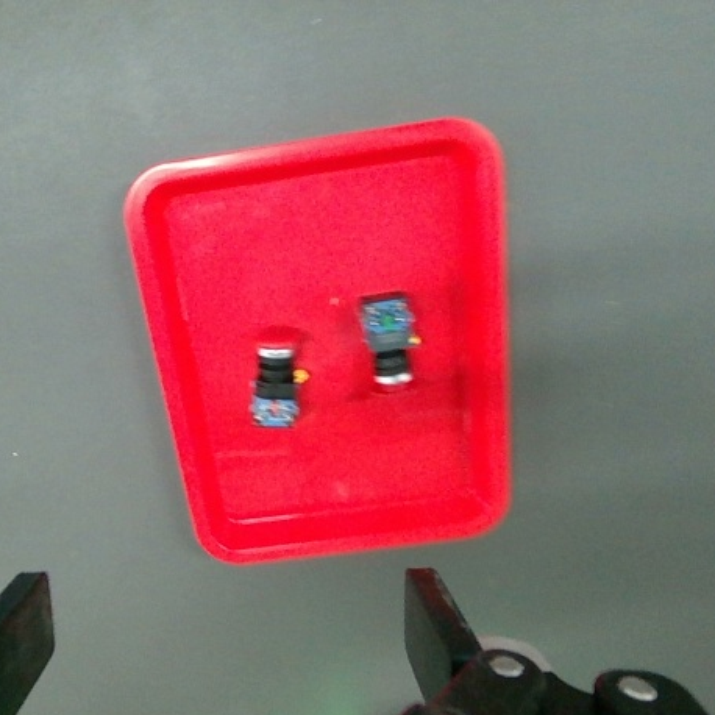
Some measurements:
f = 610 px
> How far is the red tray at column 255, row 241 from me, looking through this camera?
0.46 metres.
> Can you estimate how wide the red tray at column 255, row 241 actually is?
0.26 metres.
